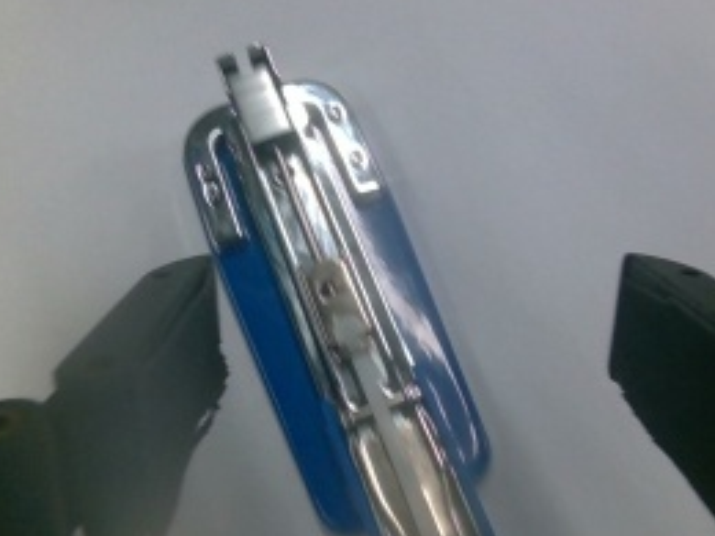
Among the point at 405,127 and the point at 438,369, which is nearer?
the point at 438,369

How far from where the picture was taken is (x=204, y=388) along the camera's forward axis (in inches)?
3.46

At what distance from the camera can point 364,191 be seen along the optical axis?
177 mm

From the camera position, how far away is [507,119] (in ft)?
0.641

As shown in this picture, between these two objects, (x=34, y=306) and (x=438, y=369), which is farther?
(x=34, y=306)

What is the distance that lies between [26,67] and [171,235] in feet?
0.304

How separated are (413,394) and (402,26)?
137mm

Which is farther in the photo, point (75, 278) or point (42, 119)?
point (42, 119)

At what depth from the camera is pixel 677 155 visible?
18.7 cm

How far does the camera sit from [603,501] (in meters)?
0.155

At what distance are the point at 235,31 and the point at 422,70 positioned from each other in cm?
7.0

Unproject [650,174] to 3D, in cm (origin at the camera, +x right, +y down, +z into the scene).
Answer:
(9.2, -2.9, 18.5)

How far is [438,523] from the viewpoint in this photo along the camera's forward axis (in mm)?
127

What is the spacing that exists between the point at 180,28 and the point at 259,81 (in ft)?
0.242

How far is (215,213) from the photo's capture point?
0.572 feet

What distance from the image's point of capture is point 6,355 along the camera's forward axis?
0.179 metres

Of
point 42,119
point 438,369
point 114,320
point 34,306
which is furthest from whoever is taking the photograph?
point 42,119

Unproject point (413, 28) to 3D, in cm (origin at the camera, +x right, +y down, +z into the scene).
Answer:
(2.0, -8.5, 21.1)

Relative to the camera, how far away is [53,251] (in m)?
0.190

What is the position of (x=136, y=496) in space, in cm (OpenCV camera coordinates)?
(-2.5, 2.6, 6.9)

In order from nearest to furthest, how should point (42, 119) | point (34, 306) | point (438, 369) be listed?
point (438, 369), point (34, 306), point (42, 119)

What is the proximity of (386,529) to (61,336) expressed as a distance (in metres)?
0.113

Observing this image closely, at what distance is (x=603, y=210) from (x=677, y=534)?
0.091 m
